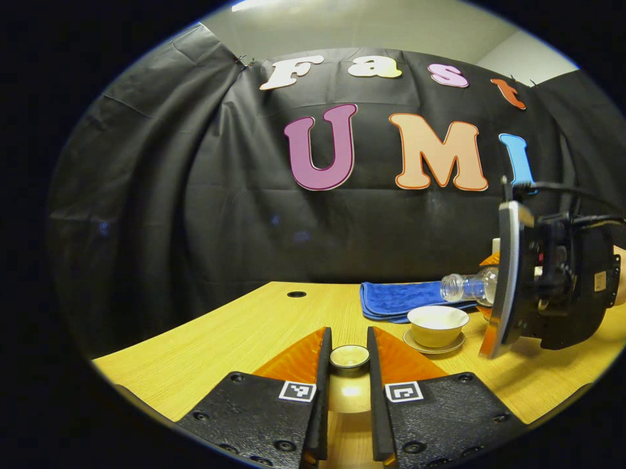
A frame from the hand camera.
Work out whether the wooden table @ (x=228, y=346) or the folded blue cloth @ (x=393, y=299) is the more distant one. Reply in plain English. Of the two, the wooden table @ (x=228, y=346) and the folded blue cloth @ (x=393, y=299), the farther is the folded blue cloth.
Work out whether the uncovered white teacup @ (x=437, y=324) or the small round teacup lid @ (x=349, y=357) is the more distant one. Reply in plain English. Of the two, the uncovered white teacup @ (x=437, y=324) and the small round teacup lid @ (x=349, y=357), the farther is the uncovered white teacup.
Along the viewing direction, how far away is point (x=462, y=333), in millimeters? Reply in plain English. From the viewpoint of this photo, point (x=462, y=333) is 212 mm away.
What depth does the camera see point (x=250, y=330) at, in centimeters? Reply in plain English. The range from the camera to point (x=250, y=330) is 31.6 cm.
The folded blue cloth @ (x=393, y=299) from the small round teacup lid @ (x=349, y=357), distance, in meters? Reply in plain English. Measured point to point, the folded blue cloth @ (x=393, y=299) and the small round teacup lid @ (x=349, y=357) are 0.343 m apart.
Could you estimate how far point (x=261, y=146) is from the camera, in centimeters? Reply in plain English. Measured from the camera, point (x=261, y=146) is 68.9 cm away.
